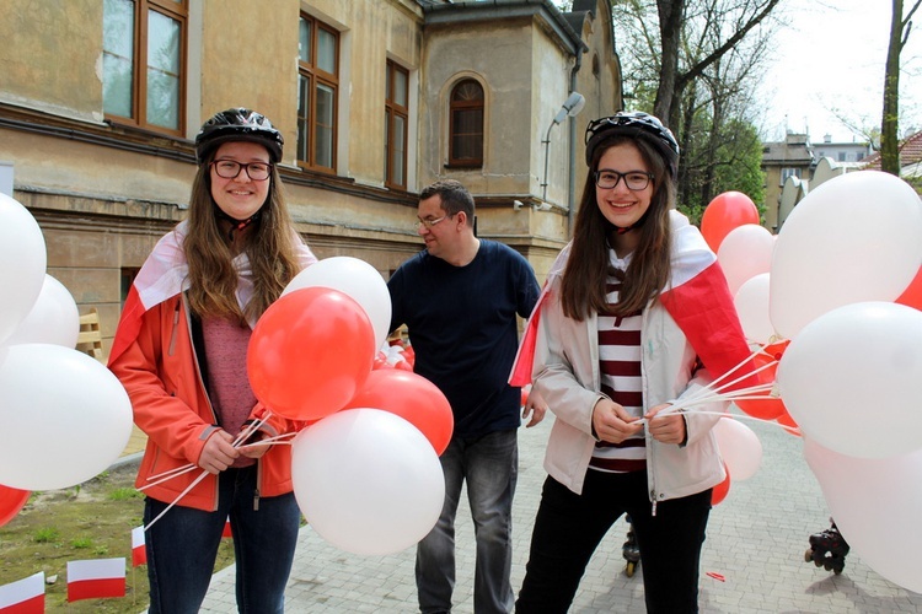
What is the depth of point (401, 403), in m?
2.18
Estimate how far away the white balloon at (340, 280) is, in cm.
223.2
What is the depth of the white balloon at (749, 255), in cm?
340.2
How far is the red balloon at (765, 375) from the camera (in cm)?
242.4
